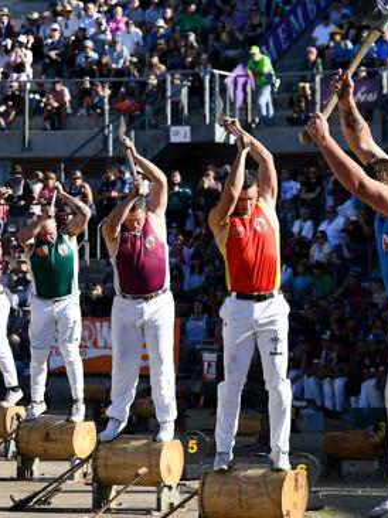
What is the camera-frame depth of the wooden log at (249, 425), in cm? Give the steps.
Opposite edges: (238, 422), (266, 422)
Real size parallel to the image plane ≈ 33.1 cm
Apparent size = 266 - 238 = 28 px
Focal length ≈ 1720 px
Distance = focal length * real size / apparent size = 1720 * 33.1 / 28 = 2033.3 cm
